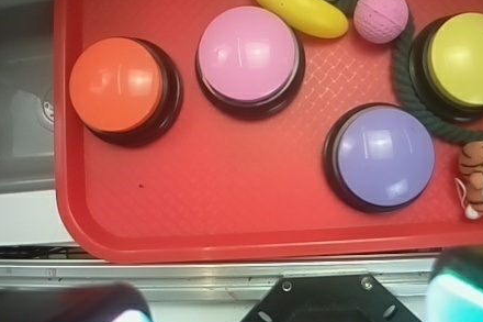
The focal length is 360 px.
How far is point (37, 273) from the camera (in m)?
0.29
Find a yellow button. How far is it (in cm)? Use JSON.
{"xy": [472, 53], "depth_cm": 25.9}
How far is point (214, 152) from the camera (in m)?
0.30
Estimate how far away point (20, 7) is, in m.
0.30
